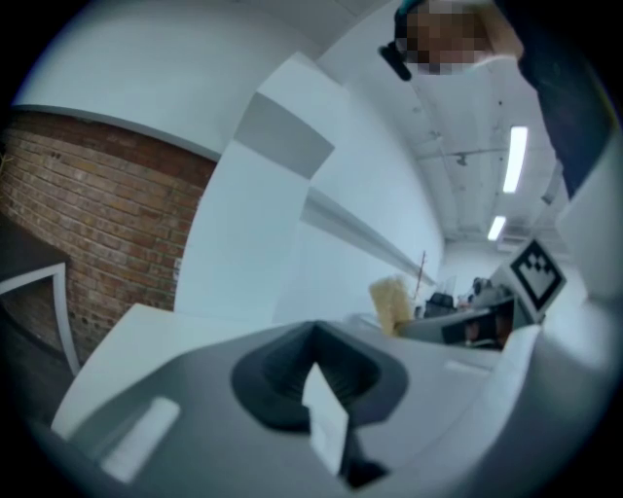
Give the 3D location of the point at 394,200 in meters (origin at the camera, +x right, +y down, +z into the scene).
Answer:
(0.823, -0.480, 1.312)

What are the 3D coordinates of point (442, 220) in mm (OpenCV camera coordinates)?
(3467, -763, 3115)

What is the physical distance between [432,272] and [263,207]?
12.337 ft

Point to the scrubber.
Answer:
[391, 299]

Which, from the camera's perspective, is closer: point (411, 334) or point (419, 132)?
point (411, 334)

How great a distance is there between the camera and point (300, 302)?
0.916 m

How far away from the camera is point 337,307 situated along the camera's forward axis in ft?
3.703

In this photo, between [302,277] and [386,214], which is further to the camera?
[386,214]

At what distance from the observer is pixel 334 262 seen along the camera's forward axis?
106.6 centimetres

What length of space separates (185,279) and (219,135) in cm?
59.1

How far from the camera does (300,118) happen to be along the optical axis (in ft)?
1.491

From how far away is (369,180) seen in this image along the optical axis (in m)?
1.034

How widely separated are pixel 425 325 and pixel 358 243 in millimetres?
1149

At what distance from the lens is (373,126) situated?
1082mm

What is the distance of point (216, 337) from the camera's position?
37.7 cm

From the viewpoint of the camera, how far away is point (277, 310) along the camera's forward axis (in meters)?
0.830

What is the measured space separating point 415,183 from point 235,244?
2328 mm
